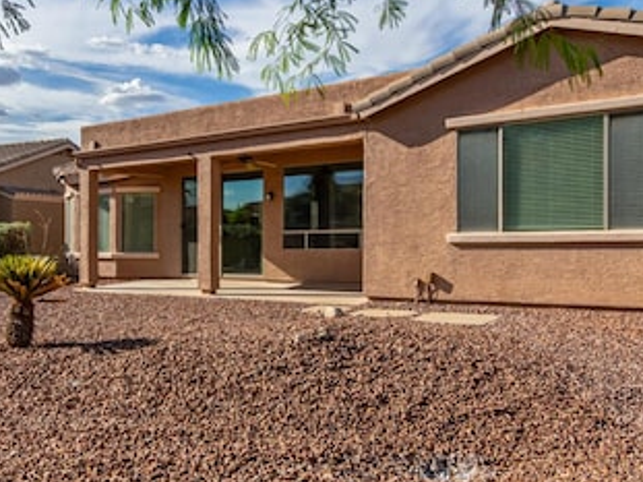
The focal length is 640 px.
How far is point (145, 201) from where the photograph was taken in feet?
58.8

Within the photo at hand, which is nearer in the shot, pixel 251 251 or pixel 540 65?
pixel 540 65

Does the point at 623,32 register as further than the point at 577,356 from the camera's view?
Yes

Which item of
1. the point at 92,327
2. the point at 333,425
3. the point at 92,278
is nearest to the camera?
the point at 333,425

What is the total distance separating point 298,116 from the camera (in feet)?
41.0

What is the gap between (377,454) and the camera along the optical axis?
4778mm

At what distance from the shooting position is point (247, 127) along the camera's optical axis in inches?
509

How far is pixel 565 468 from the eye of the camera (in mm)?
4543

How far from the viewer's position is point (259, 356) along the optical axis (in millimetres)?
6558

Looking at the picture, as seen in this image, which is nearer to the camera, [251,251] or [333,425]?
[333,425]

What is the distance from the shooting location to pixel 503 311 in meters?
10.1

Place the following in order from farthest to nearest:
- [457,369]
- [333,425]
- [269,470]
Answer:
[457,369], [333,425], [269,470]

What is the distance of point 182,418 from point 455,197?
670 centimetres

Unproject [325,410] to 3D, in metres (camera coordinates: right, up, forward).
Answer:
(0.02, -1.45, 5.48)

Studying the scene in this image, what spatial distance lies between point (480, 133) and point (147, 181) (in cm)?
1032

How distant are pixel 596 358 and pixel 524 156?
13.5 ft

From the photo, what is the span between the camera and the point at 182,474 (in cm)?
428

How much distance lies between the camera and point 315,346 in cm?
674

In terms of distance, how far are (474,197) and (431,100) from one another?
1.78 m

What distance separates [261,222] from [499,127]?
23.9ft

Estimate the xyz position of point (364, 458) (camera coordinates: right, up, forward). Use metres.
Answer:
(0.30, -1.58, 4.70)

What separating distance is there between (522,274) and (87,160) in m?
10.2

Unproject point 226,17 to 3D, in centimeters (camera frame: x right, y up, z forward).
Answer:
(-62, 143, 412)
